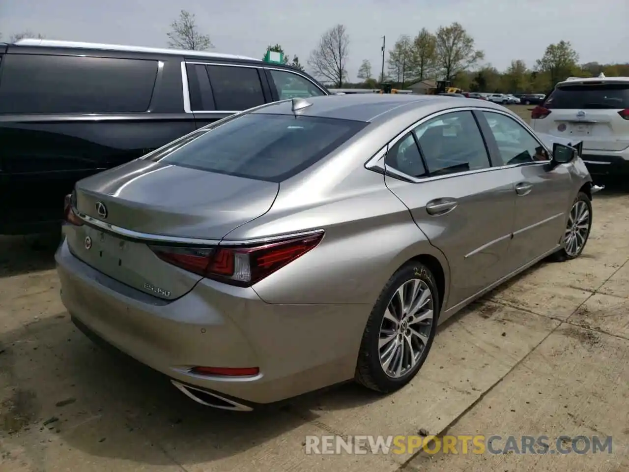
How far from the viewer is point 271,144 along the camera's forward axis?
2.91 metres

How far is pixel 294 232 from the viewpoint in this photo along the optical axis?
224 cm

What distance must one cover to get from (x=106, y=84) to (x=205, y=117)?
95cm

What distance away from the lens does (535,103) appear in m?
62.5

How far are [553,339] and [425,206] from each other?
148cm

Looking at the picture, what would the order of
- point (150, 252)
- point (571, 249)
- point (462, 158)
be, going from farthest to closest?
point (571, 249)
point (462, 158)
point (150, 252)

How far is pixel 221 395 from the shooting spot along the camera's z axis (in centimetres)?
223

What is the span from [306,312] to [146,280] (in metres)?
0.70

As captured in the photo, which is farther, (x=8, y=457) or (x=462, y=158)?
(x=462, y=158)

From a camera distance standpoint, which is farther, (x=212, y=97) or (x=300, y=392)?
(x=212, y=97)

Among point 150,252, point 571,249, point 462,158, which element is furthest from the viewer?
point 571,249

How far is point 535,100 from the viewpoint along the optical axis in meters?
64.0

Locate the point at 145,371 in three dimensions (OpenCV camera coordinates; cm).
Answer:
(-76, 61, 238)

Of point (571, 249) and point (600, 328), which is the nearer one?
point (600, 328)

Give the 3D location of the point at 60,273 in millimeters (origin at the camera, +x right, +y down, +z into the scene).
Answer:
(-1337, 195, 2814)

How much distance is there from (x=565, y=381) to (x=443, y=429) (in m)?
0.93

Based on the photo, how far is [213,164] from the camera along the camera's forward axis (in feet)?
9.29

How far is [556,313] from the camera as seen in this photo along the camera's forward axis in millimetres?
3980

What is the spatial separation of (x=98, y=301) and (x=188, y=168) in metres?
0.81

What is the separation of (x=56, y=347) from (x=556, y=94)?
799 centimetres

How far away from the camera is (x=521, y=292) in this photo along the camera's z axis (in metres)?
4.38

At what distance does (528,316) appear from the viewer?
3.92 meters

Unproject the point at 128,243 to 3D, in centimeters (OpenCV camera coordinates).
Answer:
(-83, 3, 237)
